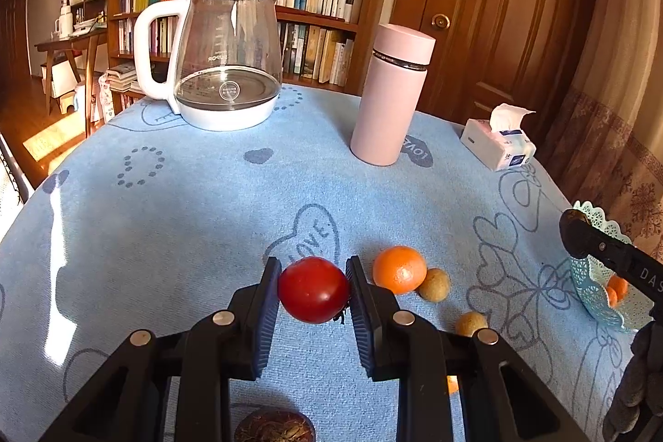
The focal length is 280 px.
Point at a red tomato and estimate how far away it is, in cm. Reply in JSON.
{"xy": [312, 286], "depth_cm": 10.3}
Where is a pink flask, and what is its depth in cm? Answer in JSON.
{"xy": [403, 50], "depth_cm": 24.5}
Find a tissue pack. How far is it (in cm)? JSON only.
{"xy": [497, 141], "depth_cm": 36.4}
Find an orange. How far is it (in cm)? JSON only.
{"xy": [398, 269], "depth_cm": 18.9}
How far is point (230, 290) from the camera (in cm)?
18.3
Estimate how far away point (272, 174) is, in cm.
28.2
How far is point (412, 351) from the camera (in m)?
0.060
